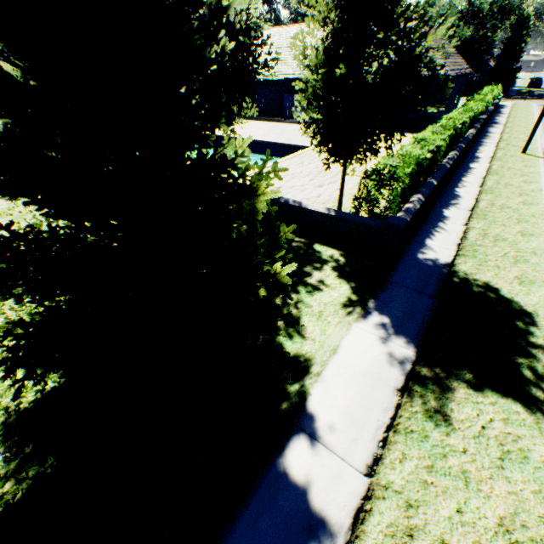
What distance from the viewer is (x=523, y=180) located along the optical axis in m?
11.5

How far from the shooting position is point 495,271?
258 inches

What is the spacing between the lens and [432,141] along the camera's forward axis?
10.2 metres

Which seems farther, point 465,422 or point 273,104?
point 273,104

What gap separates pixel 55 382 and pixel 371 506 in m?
5.10

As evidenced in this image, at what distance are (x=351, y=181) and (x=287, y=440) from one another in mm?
11240

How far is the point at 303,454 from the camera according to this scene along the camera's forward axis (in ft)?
11.7

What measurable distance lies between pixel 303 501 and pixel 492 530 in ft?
6.65

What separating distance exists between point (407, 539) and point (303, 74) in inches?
320

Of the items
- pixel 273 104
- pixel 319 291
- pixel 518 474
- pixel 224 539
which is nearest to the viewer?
pixel 224 539

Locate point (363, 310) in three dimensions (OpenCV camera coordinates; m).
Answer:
(1.89, 0.80, 5.63)

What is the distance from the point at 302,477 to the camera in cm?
336

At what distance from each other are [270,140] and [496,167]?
13.5 meters

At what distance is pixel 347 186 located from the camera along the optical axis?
11.8 metres

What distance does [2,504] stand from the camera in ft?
10.8

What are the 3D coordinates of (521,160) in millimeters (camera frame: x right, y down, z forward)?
(12712, -5695, 13859)

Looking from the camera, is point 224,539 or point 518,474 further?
point 518,474

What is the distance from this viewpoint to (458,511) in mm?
3059

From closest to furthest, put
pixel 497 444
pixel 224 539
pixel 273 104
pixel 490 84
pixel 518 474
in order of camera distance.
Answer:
1. pixel 224 539
2. pixel 518 474
3. pixel 497 444
4. pixel 273 104
5. pixel 490 84

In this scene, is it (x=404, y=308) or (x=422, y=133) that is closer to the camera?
(x=404, y=308)

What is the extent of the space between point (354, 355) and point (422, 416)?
1266 mm

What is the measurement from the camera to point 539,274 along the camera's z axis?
6.42 meters

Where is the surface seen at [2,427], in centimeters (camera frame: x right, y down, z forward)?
(-395, 228, 400)
